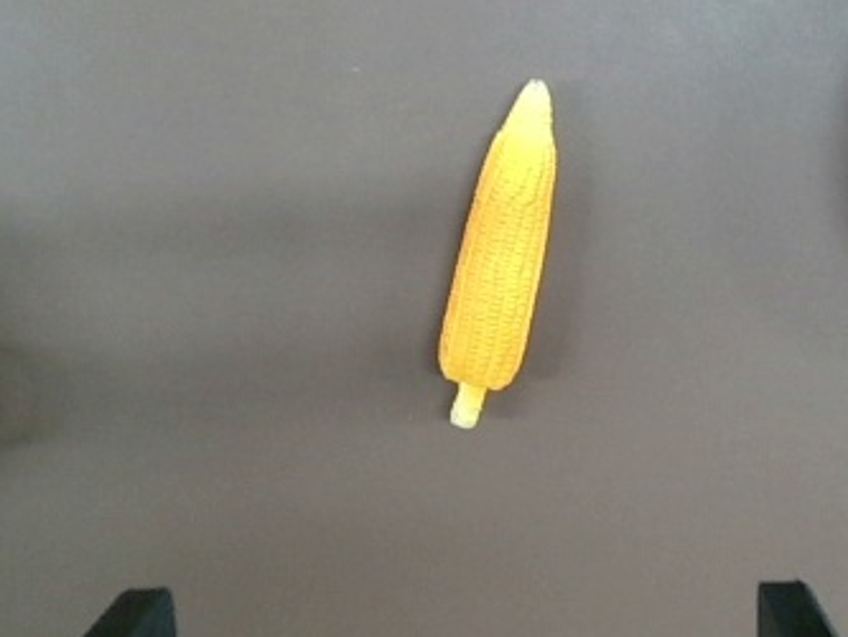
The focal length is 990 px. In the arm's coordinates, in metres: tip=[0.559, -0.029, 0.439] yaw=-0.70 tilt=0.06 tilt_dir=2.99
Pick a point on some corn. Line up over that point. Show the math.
Corn: at (505, 238)
Where the gripper would land: (550, 230)
Error right in the picture ≈ -0.024 m
Error up in the picture ≈ 0.002 m
Picture right, in the arm's axes = (cos(yaw), sin(yaw)) = (cos(-0.70), sin(-0.70)) = (0.765, -0.644)
Picture up, in the arm's axes = (-sin(yaw), cos(yaw)) = (0.644, 0.765)
Move = error right × picture right + error up × picture up = -0.024 × (0.765, -0.644) + 0.002 × (0.644, 0.765) = (-0.017, 0.017) m
Target = tip + move = (0.559, -0.029) + (-0.017, 0.017) = (0.542, -0.012) m
Distance to move = √((-0.017)² + 0.017²) = 0.024 m
Already lined up (within 0.02 m)? 0.024 ≥ 0.02, so no
